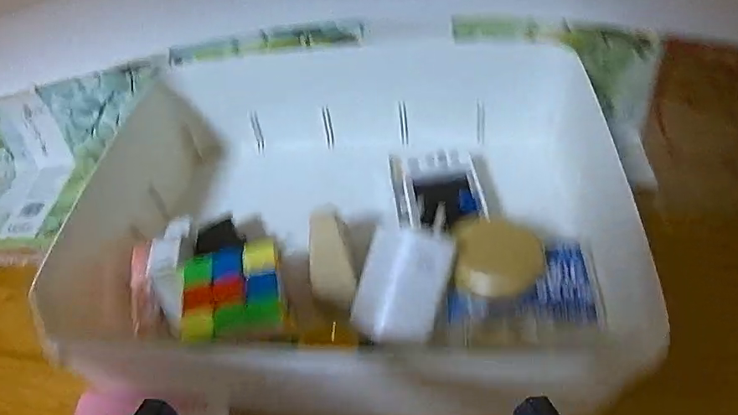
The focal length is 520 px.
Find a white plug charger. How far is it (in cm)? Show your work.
Location: (404, 283)
Edge pixels: (361, 274), (443, 298)
Apparent size = sqrt((443 - 361)^2 + (298 - 274)^2) = 85 px
True size: about 4.3 cm
Depth = focal length * true size / apparent size = 520 * 4.3 / 85 = 26.3 cm
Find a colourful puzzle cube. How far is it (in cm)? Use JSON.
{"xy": [231, 291], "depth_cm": 26.1}
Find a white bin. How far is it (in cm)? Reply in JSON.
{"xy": [340, 387], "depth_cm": 21.9}
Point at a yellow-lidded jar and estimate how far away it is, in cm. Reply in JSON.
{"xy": [500, 249], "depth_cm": 25.8}
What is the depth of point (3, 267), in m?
0.39
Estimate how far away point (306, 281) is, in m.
0.32
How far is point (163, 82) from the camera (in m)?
0.37
